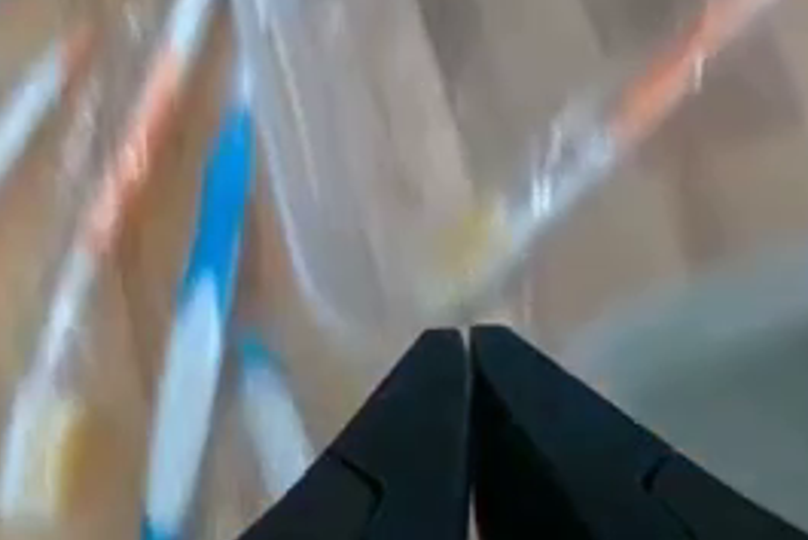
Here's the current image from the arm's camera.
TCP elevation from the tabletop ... 13.0 cm
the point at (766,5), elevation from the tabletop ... 0.0 cm
